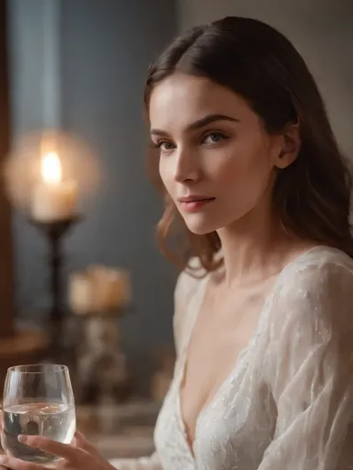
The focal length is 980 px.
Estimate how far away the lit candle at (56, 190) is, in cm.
295.5
